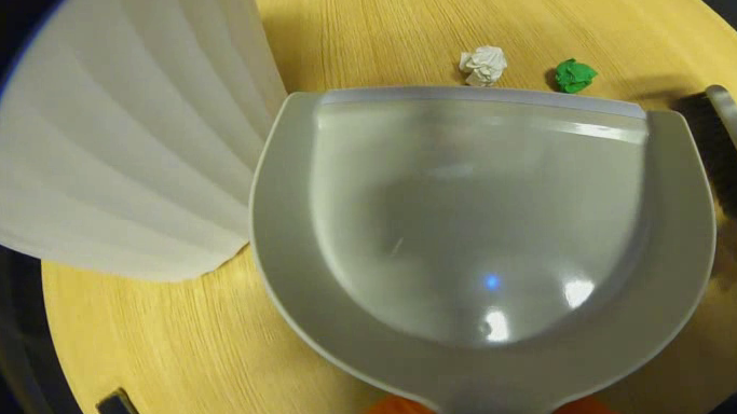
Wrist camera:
Q1. What is the distance between the camera and the dustpan at x=482, y=218 (cm)? Leave out the unit.
A1. 14.9

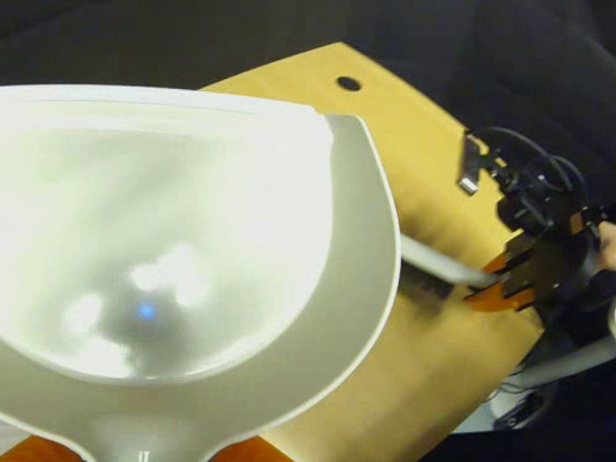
Q2. What is the distance between the camera and the spot at pixel x=24, y=282 (cm)? Leave out the unit.
A2. 11.7

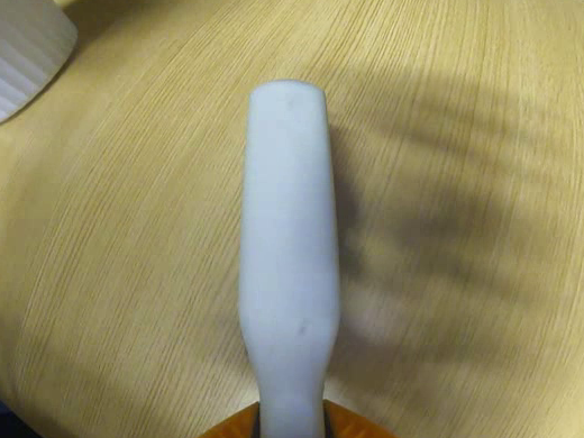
Q3. What is the distance between the camera and the broom at x=290, y=235 (cm)? Leave out the unit.
A3. 10.8

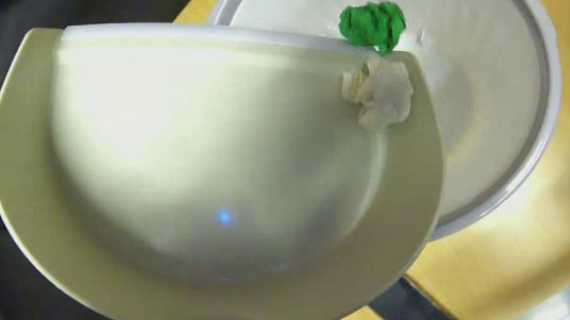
Q4. What is the distance between the camera and the cream dustpan at x=200, y=205 (cm)? Leave out the unit.
A4. 15.0

